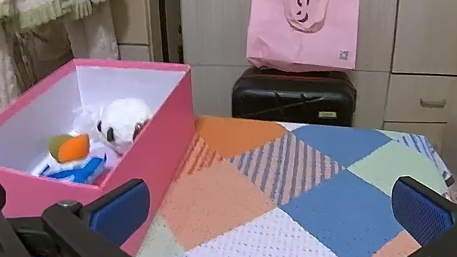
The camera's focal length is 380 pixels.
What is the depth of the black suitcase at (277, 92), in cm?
107.9
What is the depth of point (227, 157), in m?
0.514
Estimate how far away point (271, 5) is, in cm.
107.4
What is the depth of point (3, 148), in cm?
37.7
